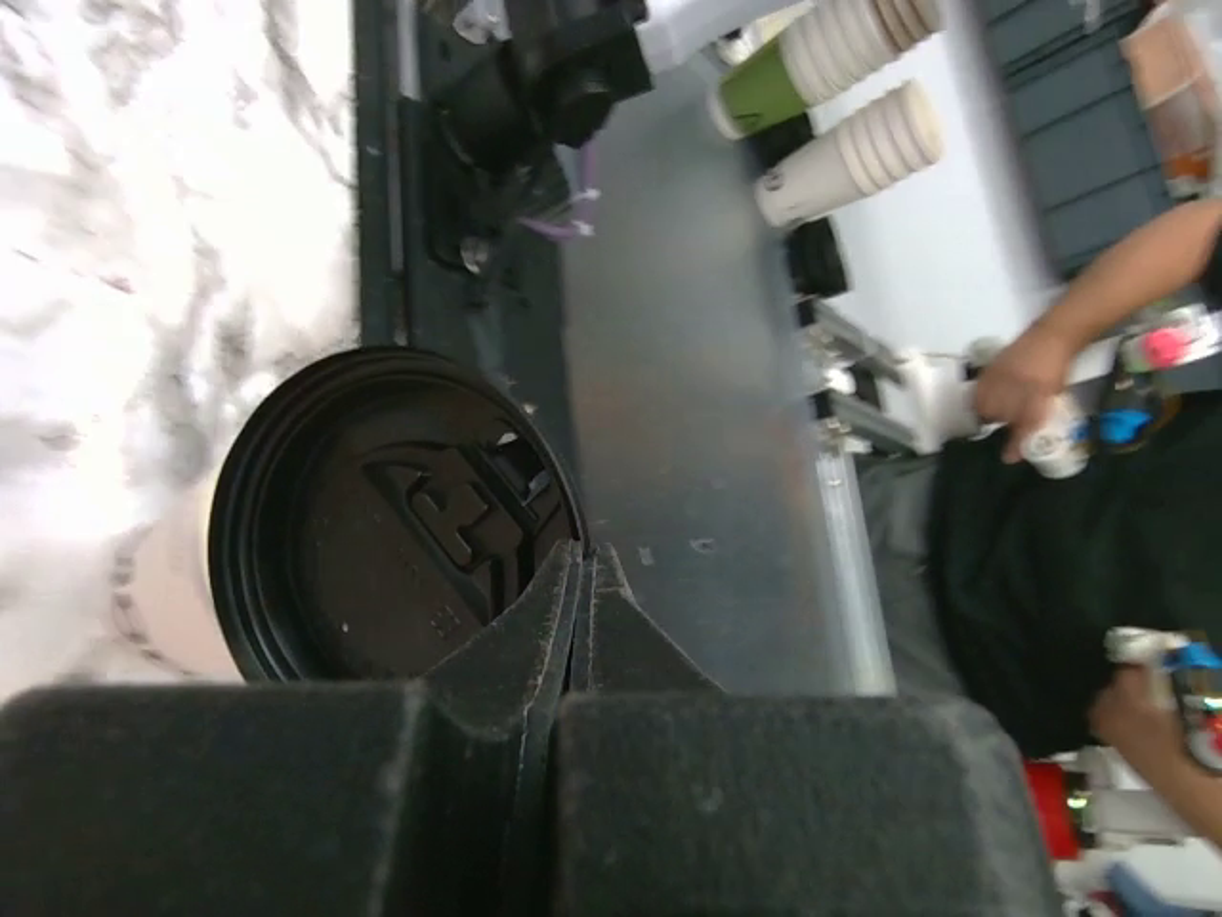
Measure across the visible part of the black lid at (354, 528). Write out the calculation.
True size ≈ 8.6 cm
Edge pixels: (225, 637), (510, 399)
Apparent size = sqrt((510 - 225)^2 + (637 - 399)^2) = 371 px
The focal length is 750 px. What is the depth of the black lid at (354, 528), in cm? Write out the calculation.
Distance = focal length * true size / apparent size = 750 * 8.6 / 371 = 17.4 cm
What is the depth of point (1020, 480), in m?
0.942
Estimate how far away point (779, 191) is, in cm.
82.7
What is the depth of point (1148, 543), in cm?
84.5
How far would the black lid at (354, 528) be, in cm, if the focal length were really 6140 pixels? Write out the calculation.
Distance = focal length * true size / apparent size = 6140 * 8.6 / 371 = 142.3 cm
